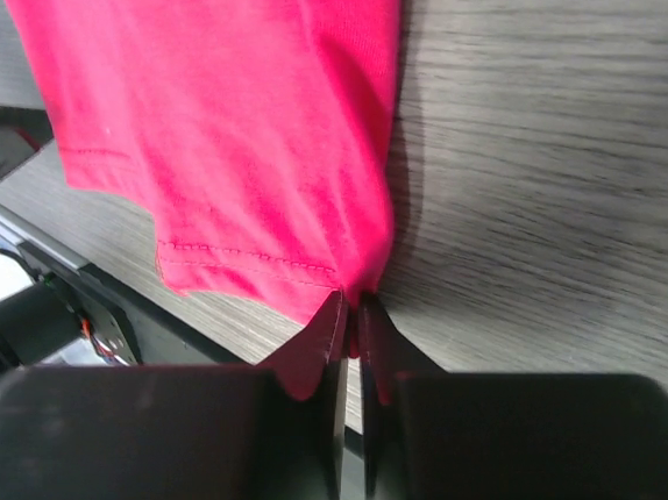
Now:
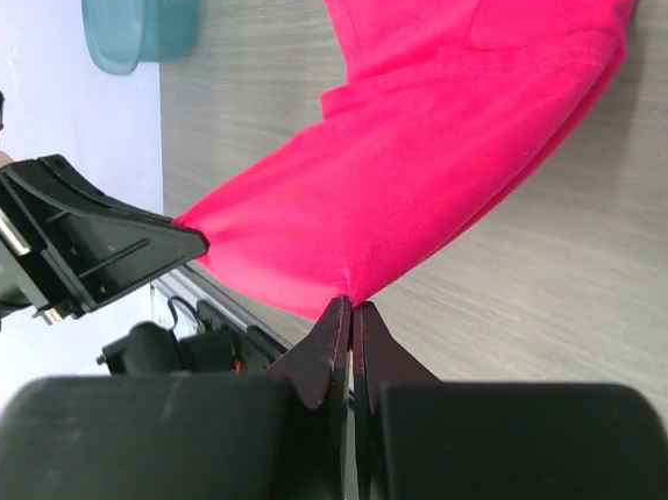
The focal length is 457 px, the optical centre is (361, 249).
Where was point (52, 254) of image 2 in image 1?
out of view
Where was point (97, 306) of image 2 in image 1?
out of view
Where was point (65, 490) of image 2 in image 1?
on the gripper
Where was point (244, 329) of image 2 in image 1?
[78, 273]
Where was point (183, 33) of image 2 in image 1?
out of view
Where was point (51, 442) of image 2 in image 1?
on the gripper
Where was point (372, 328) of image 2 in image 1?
on the gripper
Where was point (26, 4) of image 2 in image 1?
out of view
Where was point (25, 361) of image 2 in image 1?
out of view
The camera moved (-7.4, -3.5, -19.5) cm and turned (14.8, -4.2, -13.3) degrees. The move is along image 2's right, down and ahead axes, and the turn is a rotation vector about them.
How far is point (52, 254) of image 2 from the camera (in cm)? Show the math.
In image 1: out of view, so can't triangulate
Estimated depth ≈ 27.8 cm
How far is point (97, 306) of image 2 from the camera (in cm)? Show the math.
In image 1: out of view, so can't triangulate
Estimated depth ≈ 28.8 cm
